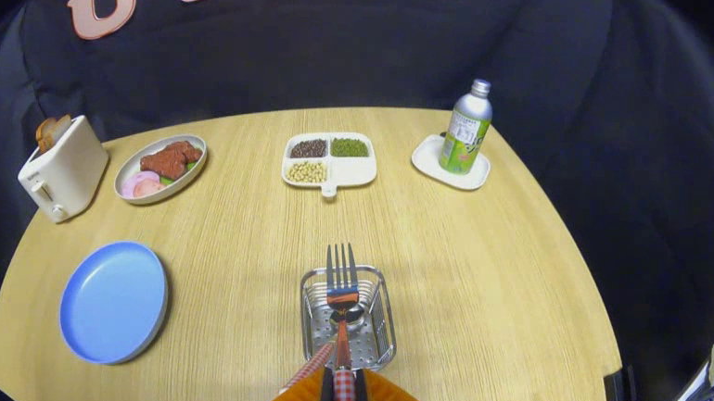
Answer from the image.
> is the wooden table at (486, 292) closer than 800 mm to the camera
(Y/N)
Y.
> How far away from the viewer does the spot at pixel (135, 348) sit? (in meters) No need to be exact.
0.25 m or so.
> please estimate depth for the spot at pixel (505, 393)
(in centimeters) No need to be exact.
Maybe 25 cm.
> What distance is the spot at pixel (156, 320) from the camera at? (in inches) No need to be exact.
11 in from the camera.
